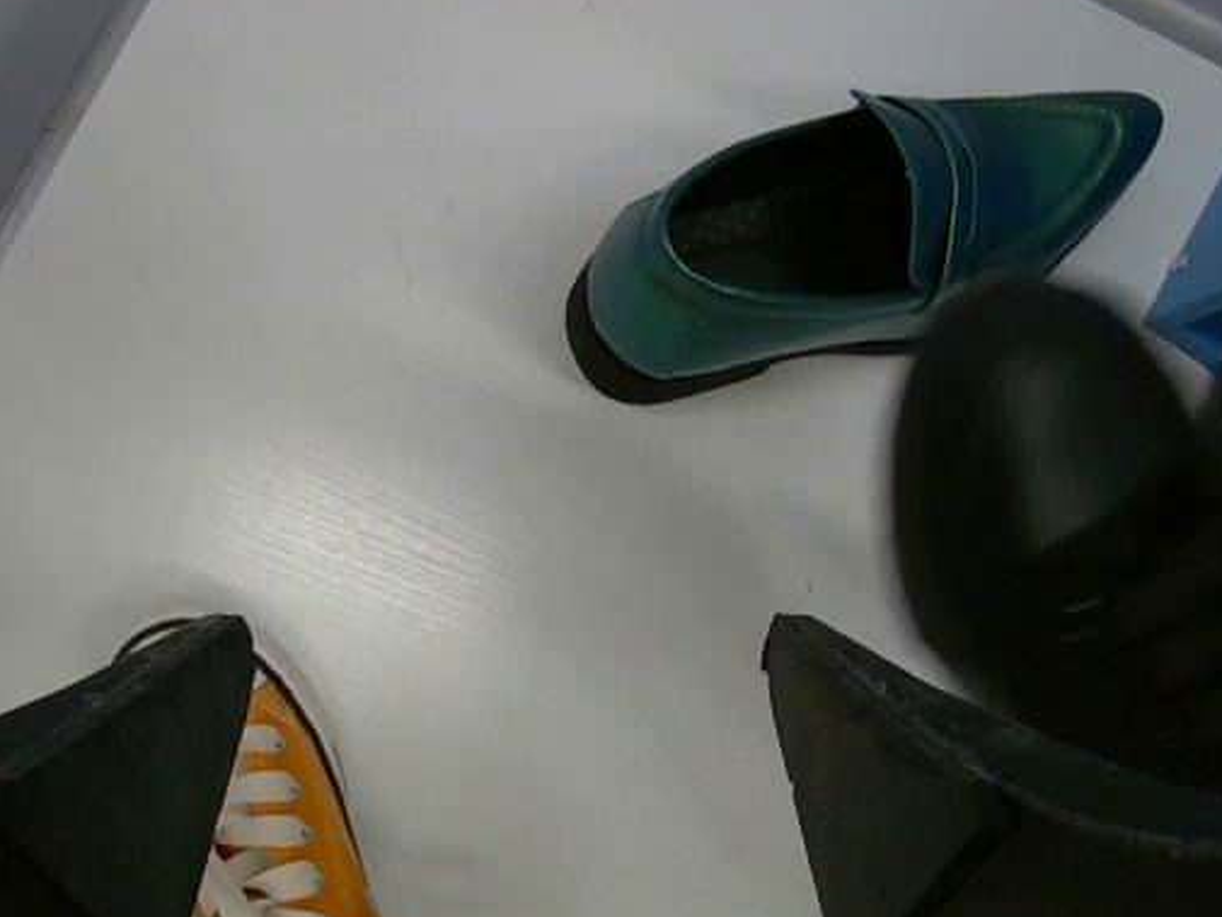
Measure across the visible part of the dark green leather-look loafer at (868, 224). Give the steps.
True size ~ 29.9 cm
Endpoints: (572, 350), (1154, 104)
Size in pixels = sqrt((1154 - 572)**2 + (350 - 104)**2) = 632 px
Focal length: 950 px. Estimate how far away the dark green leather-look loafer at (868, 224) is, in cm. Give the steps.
Distance from the camera = focal length * true size / size in pixels = 950 * 29.9 / 632 = 44.9 cm
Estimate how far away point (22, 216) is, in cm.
41.5
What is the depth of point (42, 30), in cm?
41.8
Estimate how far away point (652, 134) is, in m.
0.454
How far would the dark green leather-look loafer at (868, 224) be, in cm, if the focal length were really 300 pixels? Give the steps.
Distance from the camera = focal length * true size / size in pixels = 300 * 29.9 / 632 = 14.2 cm
